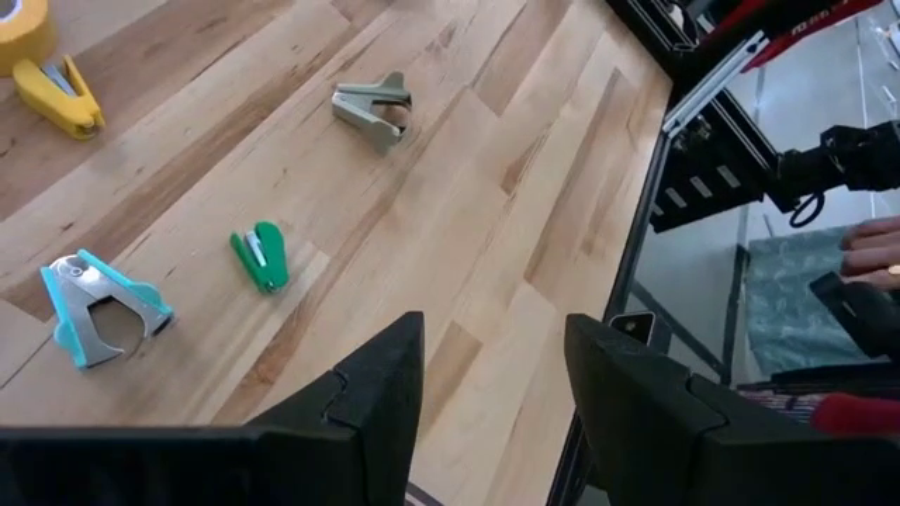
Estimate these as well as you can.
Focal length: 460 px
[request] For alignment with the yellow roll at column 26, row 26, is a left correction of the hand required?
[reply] yes
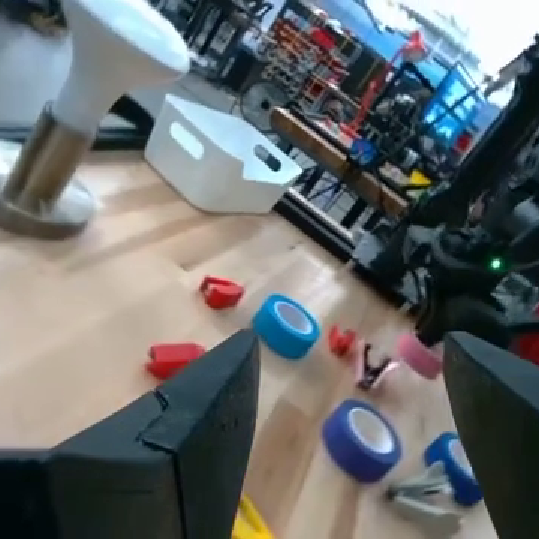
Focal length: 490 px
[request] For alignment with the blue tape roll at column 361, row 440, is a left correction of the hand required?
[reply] no
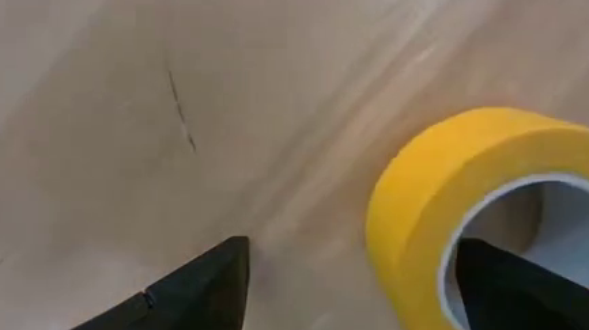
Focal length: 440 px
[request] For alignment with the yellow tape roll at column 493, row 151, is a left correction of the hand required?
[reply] no
